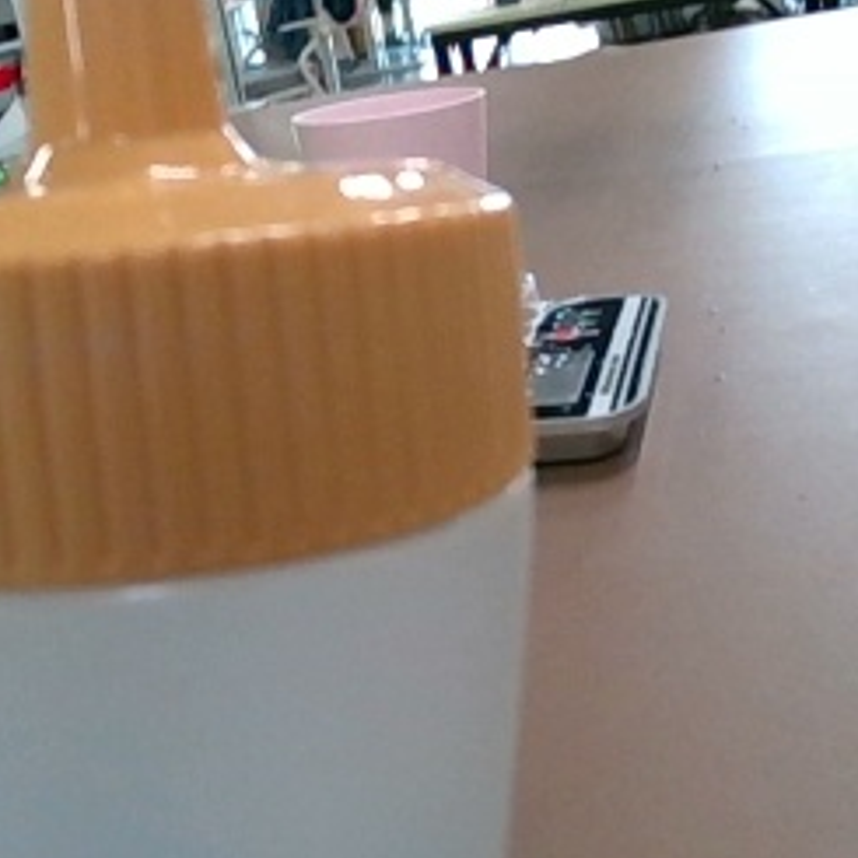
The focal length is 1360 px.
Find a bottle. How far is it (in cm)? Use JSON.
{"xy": [145, 443], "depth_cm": 7.1}
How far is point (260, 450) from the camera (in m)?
0.073
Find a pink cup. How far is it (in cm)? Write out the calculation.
Location: (400, 120)
Endpoints: (295, 133), (485, 133)
Size in pixels = 485 - 295 = 190 px
True size ~ 7.1 cm
Distance from the camera = focal length * true size / size in pixels = 1360 * 7.1 / 190 = 50.8 cm
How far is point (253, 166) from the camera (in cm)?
8.7
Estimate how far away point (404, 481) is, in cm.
7.7
